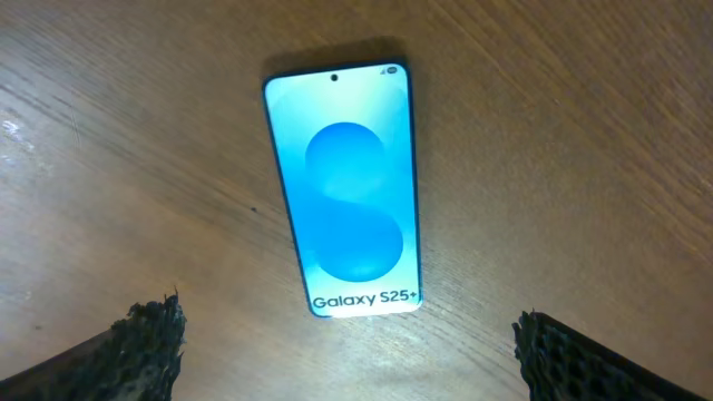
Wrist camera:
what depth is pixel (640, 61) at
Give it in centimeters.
18.9 cm

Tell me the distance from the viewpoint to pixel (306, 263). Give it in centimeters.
22.7 cm

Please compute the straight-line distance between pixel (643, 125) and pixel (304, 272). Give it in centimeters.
21.7 cm

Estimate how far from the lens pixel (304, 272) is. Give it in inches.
9.0 in

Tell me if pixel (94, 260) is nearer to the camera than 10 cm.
nope

